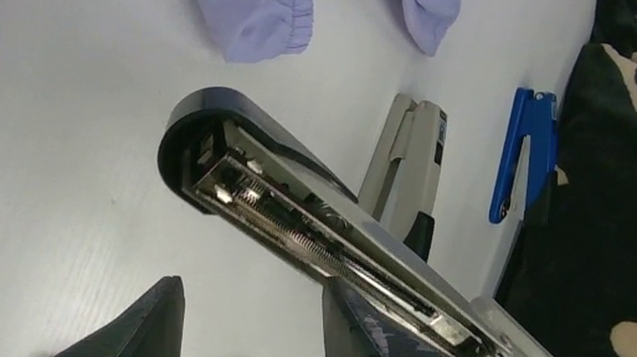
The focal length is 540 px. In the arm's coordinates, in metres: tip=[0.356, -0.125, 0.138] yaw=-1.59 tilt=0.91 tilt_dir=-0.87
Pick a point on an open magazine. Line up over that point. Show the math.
Open magazine: pixel (282, 220)
Spot straight below the gripper: (51, 195)
Gap right in the image ≈ 0.008 m
Gap up in the image ≈ 0.019 m (measured in the arm's xy plane; from this camera angle, the point appears below the landing spot)
Image right, in the arm's axes = (cos(yaw), sin(yaw)) = (cos(-1.59), sin(-1.59)) = (-0.019, -1.000)
Image up, in the arm's axes = (-sin(yaw), cos(yaw)) = (1.000, -0.019)
Move = gap right × image right + gap up × image up = 0.008 × (-0.019, -1.000) + 0.019 × (1.000, -0.019) = (0.019, -0.008) m
Goal = tip + move = (0.356, -0.125) + (0.019, -0.008) = (0.375, -0.133) m
Length of the move = √(0.019² + (-0.008)²) = 0.021 m
Lined up before the move (within 0.02 m)? 0.021 ≥ 0.02, so no
